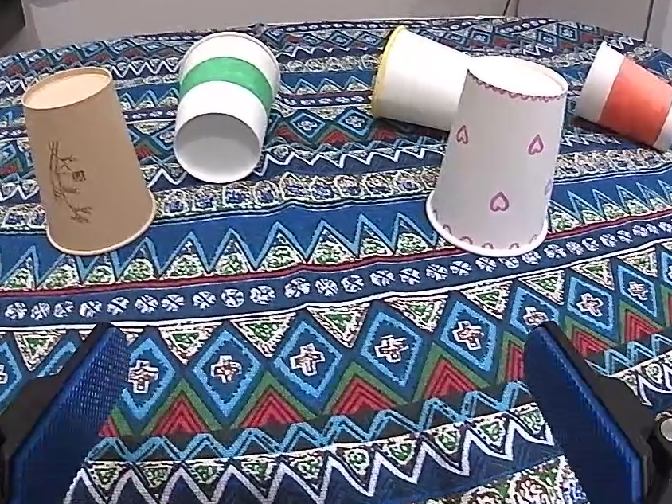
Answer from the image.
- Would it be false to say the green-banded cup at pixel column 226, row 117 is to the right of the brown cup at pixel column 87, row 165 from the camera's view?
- no
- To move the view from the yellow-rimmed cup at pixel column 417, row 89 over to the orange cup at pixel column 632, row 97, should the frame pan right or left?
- right
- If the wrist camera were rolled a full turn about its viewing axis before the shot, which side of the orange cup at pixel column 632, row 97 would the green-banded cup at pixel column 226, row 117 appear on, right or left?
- left
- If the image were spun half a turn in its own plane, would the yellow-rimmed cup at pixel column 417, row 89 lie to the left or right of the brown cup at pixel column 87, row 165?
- left
